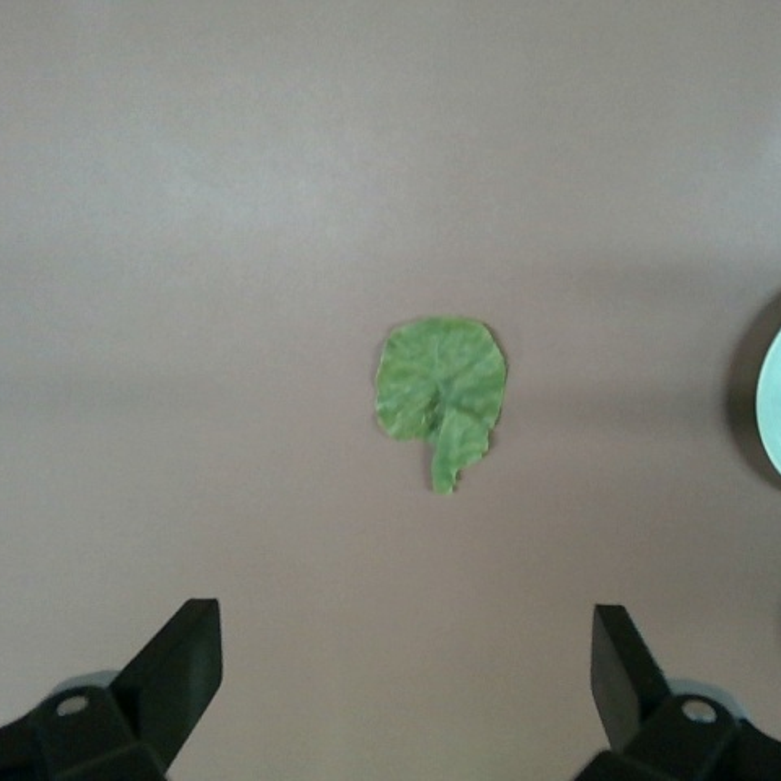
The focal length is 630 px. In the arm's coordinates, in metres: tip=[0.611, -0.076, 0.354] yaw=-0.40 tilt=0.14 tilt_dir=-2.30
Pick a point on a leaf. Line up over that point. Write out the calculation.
Leaf: pixel (440, 373)
Where the gripper would land: (454, 379)
Gap right in the image ≈ -0.011 m
Gap up in the image ≈ 0.005 m
Image right, in the arm's axes = (cos(yaw), sin(yaw)) = (cos(-0.40), sin(-0.40)) = (0.921, -0.389)
Image up, in the arm's axes = (-sin(yaw), cos(yaw)) = (0.389, 0.921)
Move = gap right × image right + gap up × image up = -0.011 × (0.921, -0.389) + 0.005 × (0.389, 0.921) = (-0.008, 0.009) m
New position = tip + move = (0.611, -0.076) + (-0.008, 0.009) = (0.603, -0.067) m
Distance to move = √((-0.008)² + 0.009²) = 0.012 m
Lined up already (within 0.02 m)? 0.012 < 0.02, so yes
